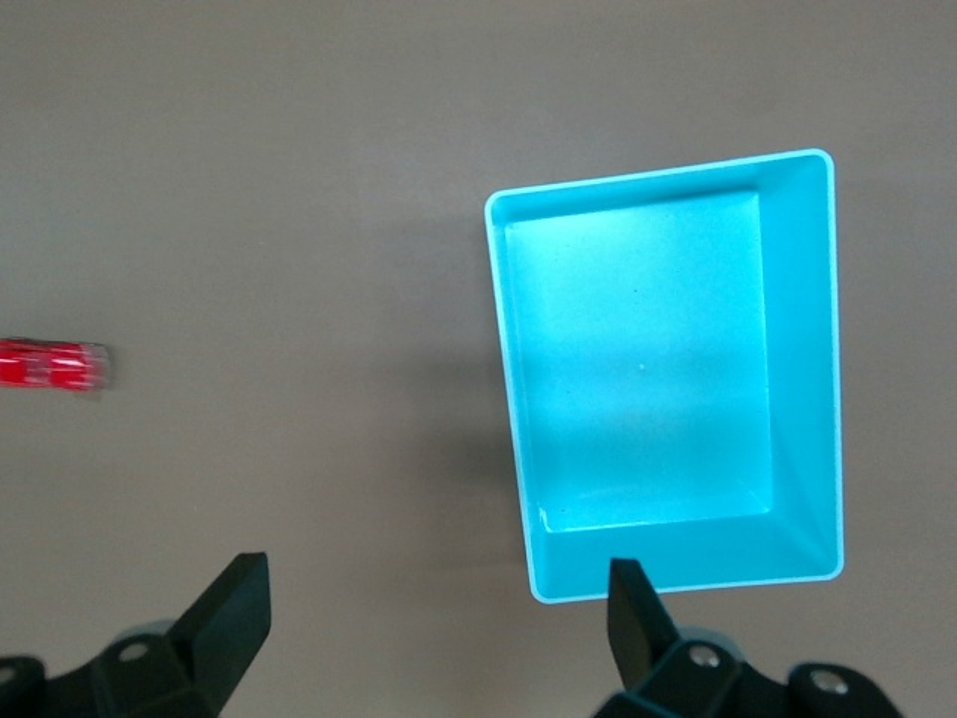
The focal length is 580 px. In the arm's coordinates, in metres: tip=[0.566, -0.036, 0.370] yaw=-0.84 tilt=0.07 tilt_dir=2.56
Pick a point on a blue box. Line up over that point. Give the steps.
Blue box: at (666, 299)
Spot straight below the gripper: (495, 371)
Gap right in the picture: about 0.153 m
Gap up in the picture: about 0.064 m
Picture right, in the arm's axes = (cos(yaw), sin(yaw)) = (cos(-0.84), sin(-0.84)) = (0.667, -0.745)
Picture up, in the arm's axes = (-sin(yaw), cos(yaw)) = (0.745, 0.667)
Move = gap right * picture right + gap up * picture up = 0.153 * (0.667, -0.745) + 0.064 * (0.745, 0.667) = (0.150, -0.071) m
New position = tip + move = (0.566, -0.036) + (0.150, -0.071) = (0.716, -0.107) m
Length of the move = sqrt(0.150^2 + (-0.071)^2) = 0.166 m
Lined up already (within 0.02 m)? 0.166 >= 0.02, so no
